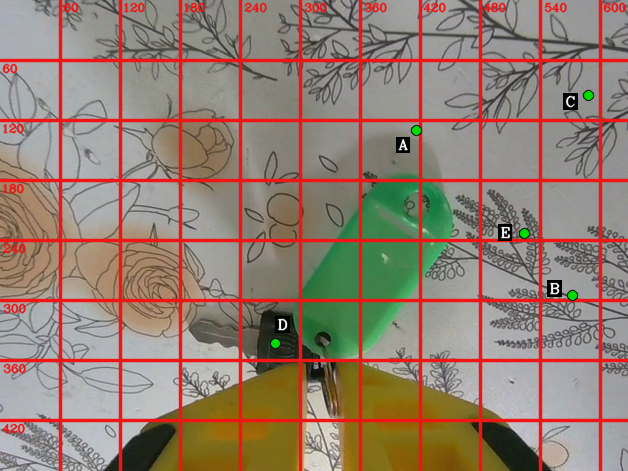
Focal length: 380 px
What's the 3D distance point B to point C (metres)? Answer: 0.047
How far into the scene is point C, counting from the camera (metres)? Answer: 0.082
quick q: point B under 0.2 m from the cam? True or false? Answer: True.
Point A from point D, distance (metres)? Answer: 0.062
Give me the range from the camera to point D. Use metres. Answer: 0.098
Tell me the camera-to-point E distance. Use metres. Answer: 0.090
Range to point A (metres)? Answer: 0.086
